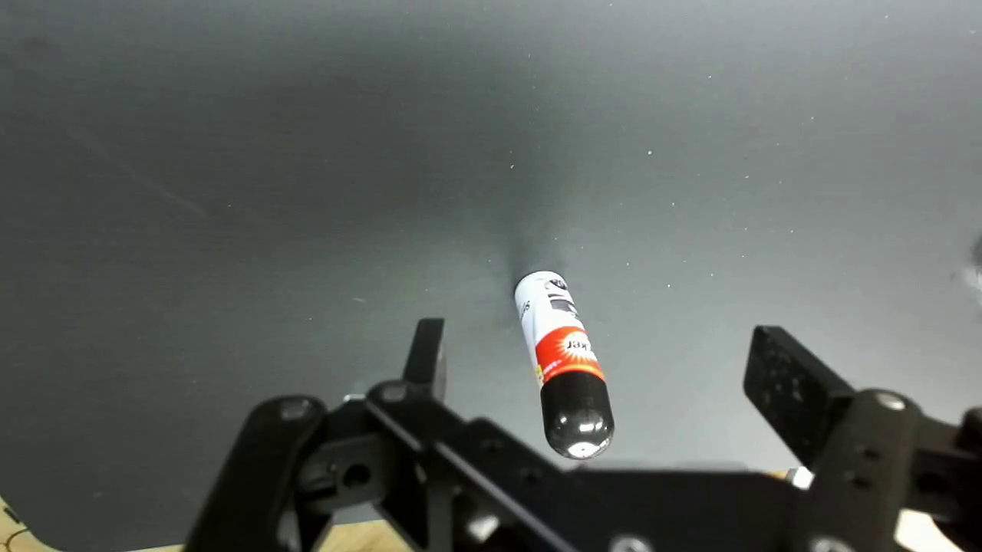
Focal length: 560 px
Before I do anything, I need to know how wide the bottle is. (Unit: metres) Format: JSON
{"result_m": 0.049}

